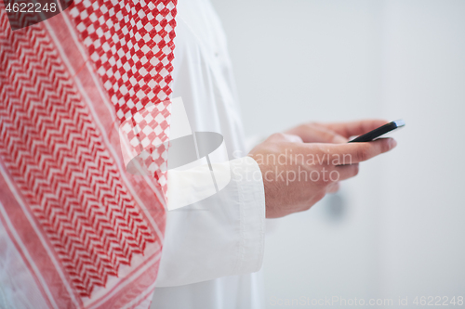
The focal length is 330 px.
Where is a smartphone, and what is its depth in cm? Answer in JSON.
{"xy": [378, 132], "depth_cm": 35.3}
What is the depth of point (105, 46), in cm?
26.5
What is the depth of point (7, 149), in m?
0.25
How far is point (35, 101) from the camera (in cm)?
24.7
